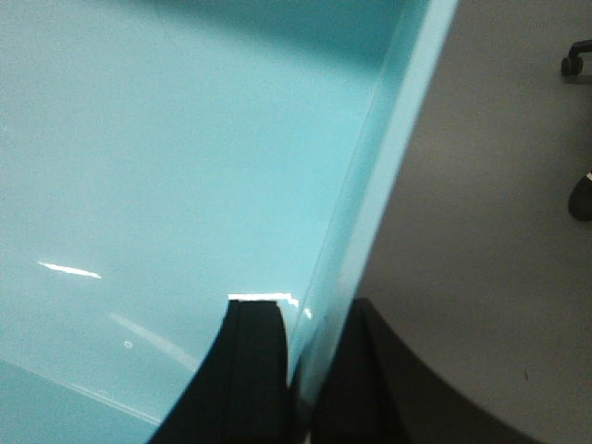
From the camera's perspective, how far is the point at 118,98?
190 mm

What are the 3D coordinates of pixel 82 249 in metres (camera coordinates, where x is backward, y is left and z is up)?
(-0.196, 0.090, -0.017)

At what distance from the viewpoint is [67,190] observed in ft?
0.640

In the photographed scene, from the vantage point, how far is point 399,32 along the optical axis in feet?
0.540

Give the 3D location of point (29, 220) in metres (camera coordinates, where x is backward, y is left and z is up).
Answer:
(-0.202, 0.116, -0.005)

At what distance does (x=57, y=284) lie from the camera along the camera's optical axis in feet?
0.663

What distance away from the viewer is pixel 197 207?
19.0 centimetres

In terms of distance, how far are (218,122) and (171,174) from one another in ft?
0.096

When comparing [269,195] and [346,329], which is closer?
[346,329]

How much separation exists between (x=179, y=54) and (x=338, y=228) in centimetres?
9.4

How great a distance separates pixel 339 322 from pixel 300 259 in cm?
9.5

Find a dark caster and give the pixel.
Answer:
[578,57]

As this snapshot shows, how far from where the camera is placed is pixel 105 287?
0.197m

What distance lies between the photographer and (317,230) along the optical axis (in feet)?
0.623

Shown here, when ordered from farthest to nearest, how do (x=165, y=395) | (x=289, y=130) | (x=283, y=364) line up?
(x=165, y=395)
(x=289, y=130)
(x=283, y=364)

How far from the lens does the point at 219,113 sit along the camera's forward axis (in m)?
0.186

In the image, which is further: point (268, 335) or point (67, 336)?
point (67, 336)

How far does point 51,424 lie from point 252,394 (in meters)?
0.159
